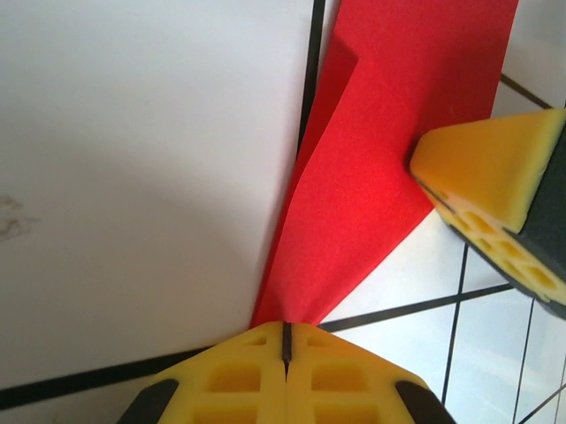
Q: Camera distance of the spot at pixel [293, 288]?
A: 95 mm
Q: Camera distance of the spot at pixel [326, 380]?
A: 73 mm
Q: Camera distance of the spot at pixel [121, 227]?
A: 68 mm
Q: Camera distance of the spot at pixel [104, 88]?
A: 63 mm
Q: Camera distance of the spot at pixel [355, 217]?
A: 107 mm
